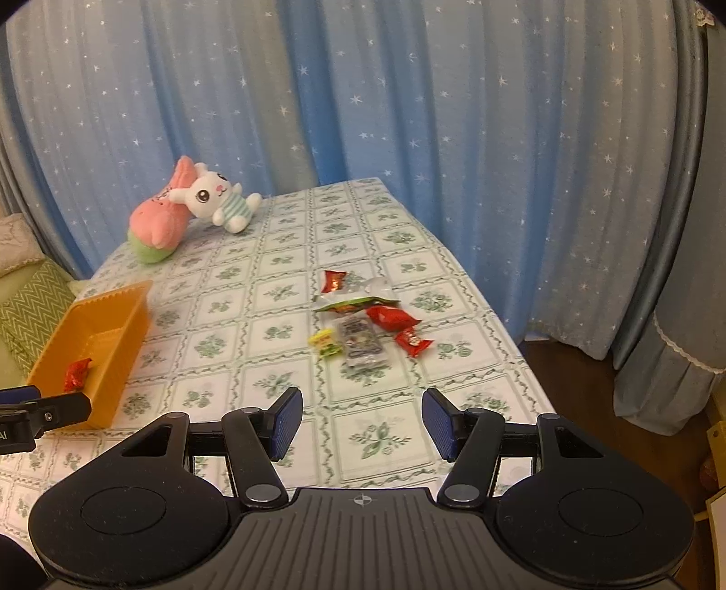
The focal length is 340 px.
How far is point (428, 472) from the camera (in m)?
0.268
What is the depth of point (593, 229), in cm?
92.5
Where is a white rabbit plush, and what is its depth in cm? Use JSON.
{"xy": [213, 197], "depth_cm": 63.5}
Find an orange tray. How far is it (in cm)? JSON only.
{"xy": [107, 326], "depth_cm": 48.9}
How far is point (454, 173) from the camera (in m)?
0.869
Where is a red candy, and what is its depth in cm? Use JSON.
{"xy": [76, 373], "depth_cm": 38.2}
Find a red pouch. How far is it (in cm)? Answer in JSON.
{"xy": [407, 339], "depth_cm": 37.1}
